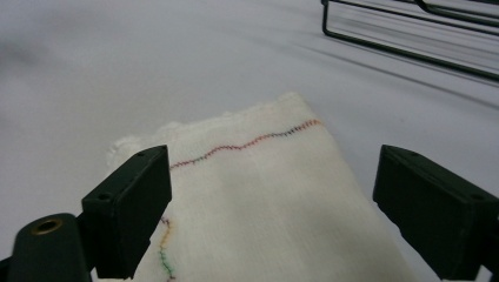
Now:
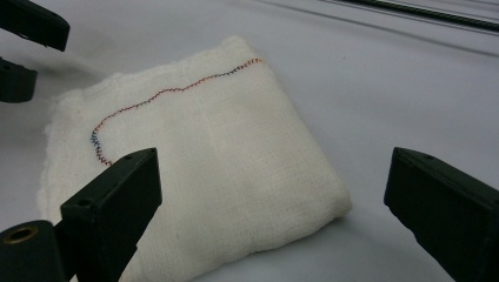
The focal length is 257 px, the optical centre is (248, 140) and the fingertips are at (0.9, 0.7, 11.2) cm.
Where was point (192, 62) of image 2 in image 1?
[248, 117]
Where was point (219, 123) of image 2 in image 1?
[277, 190]
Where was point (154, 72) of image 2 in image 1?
[210, 124]
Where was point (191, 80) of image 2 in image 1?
[247, 137]
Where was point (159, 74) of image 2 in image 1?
[215, 127]
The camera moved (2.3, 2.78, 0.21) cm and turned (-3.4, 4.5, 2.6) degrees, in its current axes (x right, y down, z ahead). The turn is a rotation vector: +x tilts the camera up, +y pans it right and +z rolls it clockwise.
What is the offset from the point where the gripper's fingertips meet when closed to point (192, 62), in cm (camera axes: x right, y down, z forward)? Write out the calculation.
In image 1: (248, 117)
Lens distortion: small
With the camera's turn undone = (248, 117) rotated by (3.4, -4.5, -2.6) degrees = (226, 102)
Disparity in y = 102 - 62 = 40 px
Pixels from centre = 102 - 140 = -38 px
Depth = (focal length * move down - pixels from centre * move ahead) / disparity = (257 * 2.78 - (-38) * 0.21) / 40 = (714.46 - (-7.98)) / 40 = 722.44 / 40 = 18.1 cm
Right of the camera = (x - centre x) * depth / focal length = (192 - 248) * 18.1 / 257 = -3.9 cm
Down from the camera = (y - centre y) * depth / focal length = (62 - 140) * 18.1 / 257 = -5.5 cm
From the fingertips = (right, down, depth) - fingertips = (-3.9, -5.5, 18.1) - (0.9, 0.7, 11.2) = (-4.8, -6.2, 6.9) cm
Between the fingers? no
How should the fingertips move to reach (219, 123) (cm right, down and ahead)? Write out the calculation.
In image 1: (277, 190)
Lens distortion: small
With the camera's turn undone = (277, 190) rotated by (3.4, -4.5, -2.6) degrees = (258, 173)
Disparity in y = 173 - 123 = 50 px
Pixels from centre = 173 - 140 = 33 px
Depth = (focal length * move down - pixels from centre * move ahead) / disparity = (257 * 2.78 - 33 * 0.21) / 50 = (714.46 - 6.93) / 50 = 707.53 / 50 = 14.2 cm
Right of the camera = (x - centre x) * depth / focal length = (219 - 248) * 14.2 / 257 = -1.6 cm
Down from the camera = (y - centre y) * depth / focal length = (123 - 140) * 14.2 / 257 = -0.9 cm
From the fingertips = (right, down, depth) - fingertips = (-1.6, -0.9, 14.2) - (0.9, 0.7, 11.2) = (-2.5, -1.6, 3.0) cm
Between the fingers? no
